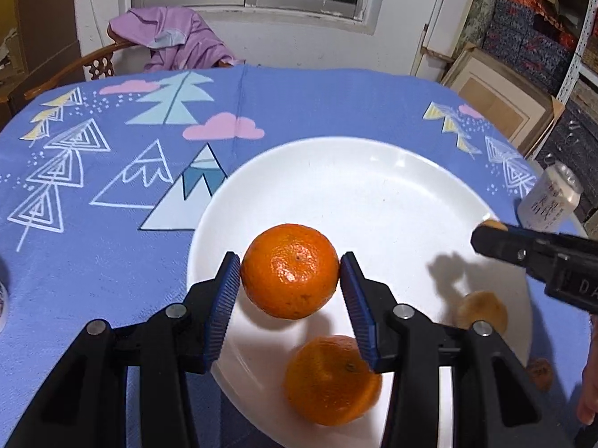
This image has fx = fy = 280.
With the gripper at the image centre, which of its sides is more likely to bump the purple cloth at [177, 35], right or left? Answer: left
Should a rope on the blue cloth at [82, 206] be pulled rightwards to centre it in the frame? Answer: yes
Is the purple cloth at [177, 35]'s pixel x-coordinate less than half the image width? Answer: yes
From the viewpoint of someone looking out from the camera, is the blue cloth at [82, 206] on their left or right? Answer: left
